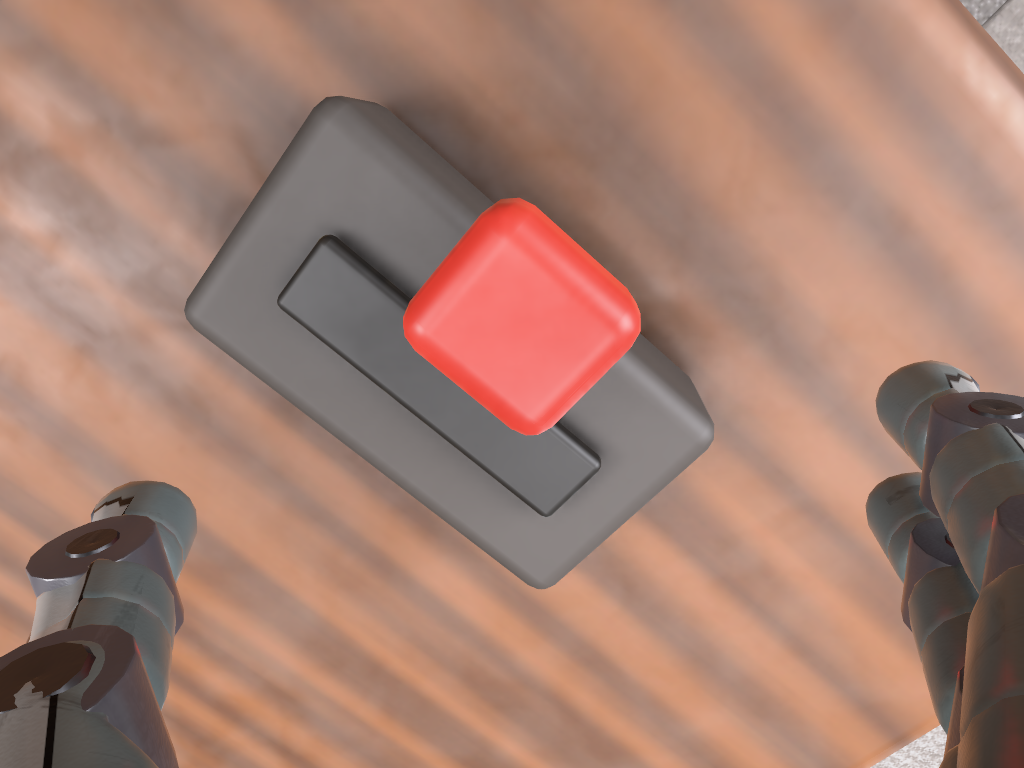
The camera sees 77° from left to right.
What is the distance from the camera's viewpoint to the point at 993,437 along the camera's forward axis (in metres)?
0.087

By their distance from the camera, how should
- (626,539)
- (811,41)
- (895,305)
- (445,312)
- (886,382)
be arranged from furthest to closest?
(626,539) → (895,305) → (811,41) → (445,312) → (886,382)

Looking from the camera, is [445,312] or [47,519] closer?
[445,312]

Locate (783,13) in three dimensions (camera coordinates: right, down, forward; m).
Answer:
(0.087, -0.118, 0.206)

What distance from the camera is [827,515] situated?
10.51 inches

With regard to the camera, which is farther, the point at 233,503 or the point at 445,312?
the point at 233,503

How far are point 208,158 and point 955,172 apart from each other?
0.263m

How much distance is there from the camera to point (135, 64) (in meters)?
0.228

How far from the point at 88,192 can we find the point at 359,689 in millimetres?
254

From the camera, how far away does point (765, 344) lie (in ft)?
0.801

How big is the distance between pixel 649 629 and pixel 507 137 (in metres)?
0.220

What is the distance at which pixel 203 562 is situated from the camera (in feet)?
0.996

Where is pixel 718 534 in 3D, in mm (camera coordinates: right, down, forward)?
(88, 64, 275)

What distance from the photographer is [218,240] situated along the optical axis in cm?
24.8

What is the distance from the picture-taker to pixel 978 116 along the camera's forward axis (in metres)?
0.211

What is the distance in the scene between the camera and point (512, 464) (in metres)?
0.204

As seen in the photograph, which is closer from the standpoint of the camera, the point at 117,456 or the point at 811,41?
the point at 811,41

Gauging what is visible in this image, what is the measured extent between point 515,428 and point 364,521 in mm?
160

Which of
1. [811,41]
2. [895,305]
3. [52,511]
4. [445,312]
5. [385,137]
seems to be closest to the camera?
[445,312]

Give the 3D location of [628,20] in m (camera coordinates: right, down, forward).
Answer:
(0.038, -0.119, 0.210)

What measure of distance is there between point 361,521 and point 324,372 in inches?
4.10

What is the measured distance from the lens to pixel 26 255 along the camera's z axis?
0.257m

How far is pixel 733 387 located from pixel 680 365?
0.023 m
